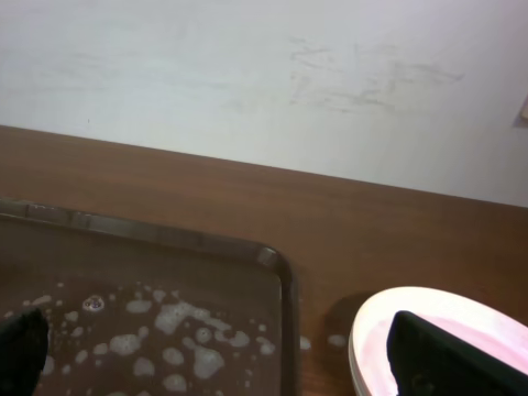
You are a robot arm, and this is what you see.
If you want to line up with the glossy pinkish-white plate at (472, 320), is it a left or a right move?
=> right
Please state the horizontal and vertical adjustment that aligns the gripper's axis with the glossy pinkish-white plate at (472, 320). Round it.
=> It's 0.23 metres right and 0.16 metres down in the gripper's frame.
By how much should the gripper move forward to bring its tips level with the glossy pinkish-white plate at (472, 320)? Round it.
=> 0.17 metres from the fingertips.
